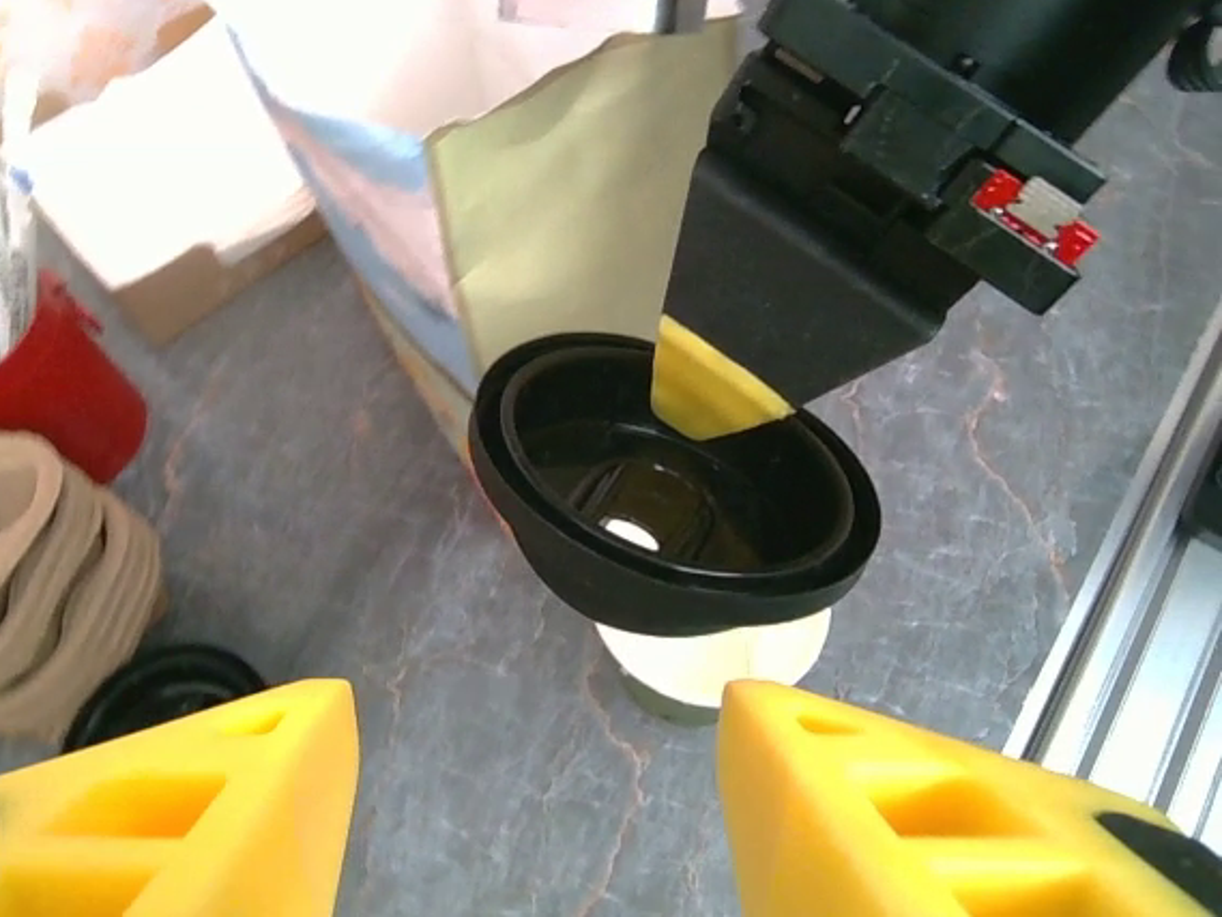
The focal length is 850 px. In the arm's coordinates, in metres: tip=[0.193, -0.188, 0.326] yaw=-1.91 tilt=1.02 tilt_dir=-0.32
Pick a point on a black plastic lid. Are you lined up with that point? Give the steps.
Black plastic lid: at (675, 486)
Where the gripper would land if it went straight down: (576, 877)
Offset right in the picture ≈ 0.031 m
Offset up in the picture ≈ 0.075 m
Picture right, in the arm's axes = (cos(yaw), sin(yaw)) = (cos(-1.91), sin(-1.91)) = (-0.333, -0.943)
Picture up, in the arm's axes = (-sin(yaw), cos(yaw)) = (0.943, -0.333)
Move = offset right · picture right + offset up · picture up = 0.031 · (-0.333, -0.943) + 0.075 · (0.943, -0.333) = (0.060, -0.054) m
New position = tip + move = (0.193, -0.188) + (0.060, -0.054) = (0.253, -0.242) m
Distance to move = √(0.060² + (-0.054)²) = 0.081 m
Lined up (within 0.02 m)? 0.081 ≥ 0.02, so no
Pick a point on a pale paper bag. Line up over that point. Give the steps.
Pale paper bag: at (557, 187)
Where the gripper would land if it went straight down: (576, 877)
Offset right in the picture ≈ 0.004 m
Offset up in the picture ≈ 0.178 m
Picture right, in the arm's axes = (cos(yaw), sin(yaw)) = (cos(-1.91), sin(-1.91)) = (-0.333, -0.943)
Picture up, in the arm's axes = (-sin(yaw), cos(yaw)) = (0.943, -0.333)
Move = offset right · picture right + offset up · picture up = 0.004 · (-0.333, -0.943) + 0.178 · (0.943, -0.333) = (0.167, -0.063) m
New position = tip + move = (0.193, -0.188) + (0.167, -0.063) = (0.360, -0.251) m
Distance to move = √(0.167² + (-0.063)²) = 0.178 m
Lined up already (within 0.02 m)? 0.178 ≥ 0.02, so no
